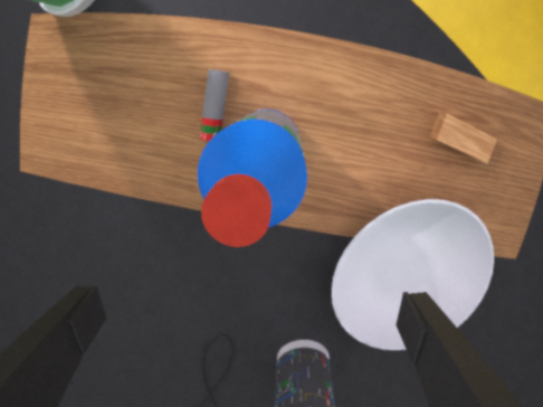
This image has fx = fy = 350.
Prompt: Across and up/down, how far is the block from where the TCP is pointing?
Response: right: 20.5 centimetres / up: 1.9 centimetres

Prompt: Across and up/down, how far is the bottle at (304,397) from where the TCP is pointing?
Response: right: 4.0 centimetres / down: 24.4 centimetres

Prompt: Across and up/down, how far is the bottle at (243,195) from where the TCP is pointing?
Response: left: 0.4 centimetres / up: 2.3 centimetres

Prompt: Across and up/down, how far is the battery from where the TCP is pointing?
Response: left: 5.1 centimetres / up: 4.5 centimetres

